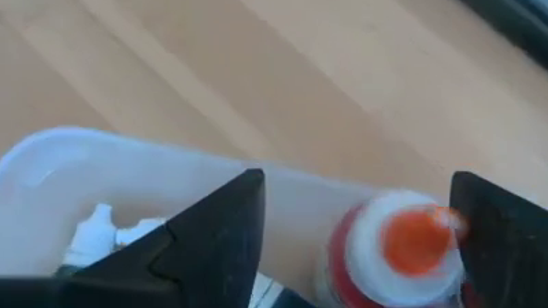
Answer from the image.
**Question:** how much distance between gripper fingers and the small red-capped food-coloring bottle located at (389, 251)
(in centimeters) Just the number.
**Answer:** 1.5

